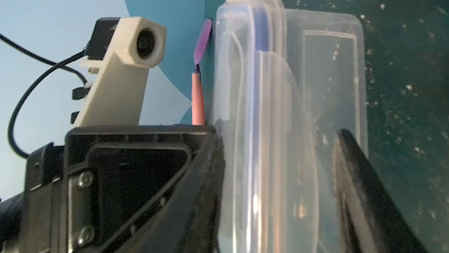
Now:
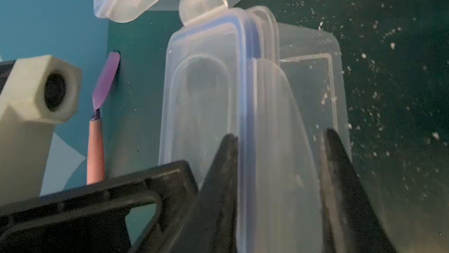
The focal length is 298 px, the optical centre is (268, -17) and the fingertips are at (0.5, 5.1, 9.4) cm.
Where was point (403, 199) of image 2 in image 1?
[385, 142]
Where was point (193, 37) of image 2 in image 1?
[229, 16]
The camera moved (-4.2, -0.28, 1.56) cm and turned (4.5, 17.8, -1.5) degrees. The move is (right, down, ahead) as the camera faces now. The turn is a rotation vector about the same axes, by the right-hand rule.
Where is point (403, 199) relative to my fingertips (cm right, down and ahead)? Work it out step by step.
In image 1: (385, 142)
Lens distortion: small
Without the rotation = (385, 142) rotated by (-4.5, -17.8, 1.5) degrees = (285, 163)
Disparity in x = 285 - 403 = -118 px
Pixels from centre = 285 - 268 = 17 px
Depth = (focal length · move right - pixels from centre · move ahead) / disparity = (298 · (-4.2) - 17 · 1.56) / (-118) = (-1251.6 - 26.52) / (-118) = -1278.12 / (-118) = 10.8 cm
Right of the camera ≈ 4.9 cm
Down from the camera ≈ 7.3 cm
Offset = (right, down, depth) - fingertips = (4.9, 7.3, 10.8) - (0.5, 5.1, 9.4) = (4.4, 2.2, 1.4) cm
Between the fingers? no
